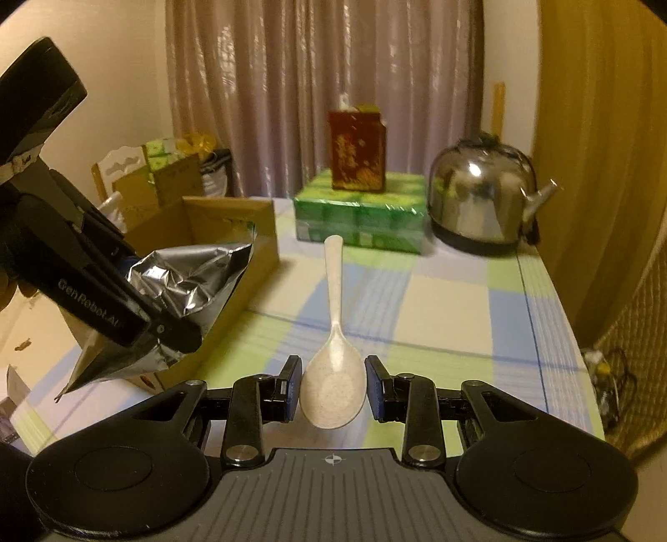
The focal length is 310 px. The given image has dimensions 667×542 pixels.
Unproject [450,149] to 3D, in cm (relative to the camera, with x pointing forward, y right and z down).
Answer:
(60.7, 26.5, -31.0)

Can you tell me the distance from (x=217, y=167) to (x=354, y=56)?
0.914m

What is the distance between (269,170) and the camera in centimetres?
160.8

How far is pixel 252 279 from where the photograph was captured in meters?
0.499

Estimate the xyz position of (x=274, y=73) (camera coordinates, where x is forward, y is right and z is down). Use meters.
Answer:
(1.335, -0.287, -1.129)

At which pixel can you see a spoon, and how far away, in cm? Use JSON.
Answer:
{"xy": [334, 367], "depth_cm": 14.3}

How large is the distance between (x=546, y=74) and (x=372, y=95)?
40.85 inches

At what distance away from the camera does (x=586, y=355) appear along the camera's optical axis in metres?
0.665

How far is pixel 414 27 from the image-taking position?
104.0cm

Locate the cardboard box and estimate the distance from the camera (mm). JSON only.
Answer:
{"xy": [234, 217], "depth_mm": 546}

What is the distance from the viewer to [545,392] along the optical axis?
0.328 m

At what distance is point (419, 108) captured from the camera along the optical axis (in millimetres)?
1289

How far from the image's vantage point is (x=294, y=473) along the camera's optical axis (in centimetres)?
5.2

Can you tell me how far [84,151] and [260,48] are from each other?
1.107 meters

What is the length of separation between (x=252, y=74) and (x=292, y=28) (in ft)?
1.148

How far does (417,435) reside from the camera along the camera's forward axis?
0.209ft

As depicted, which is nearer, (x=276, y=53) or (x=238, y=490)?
(x=238, y=490)

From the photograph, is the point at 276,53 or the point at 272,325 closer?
the point at 272,325

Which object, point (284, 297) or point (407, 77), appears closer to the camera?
point (284, 297)

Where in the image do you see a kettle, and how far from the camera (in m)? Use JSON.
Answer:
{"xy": [480, 200], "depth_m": 0.560}
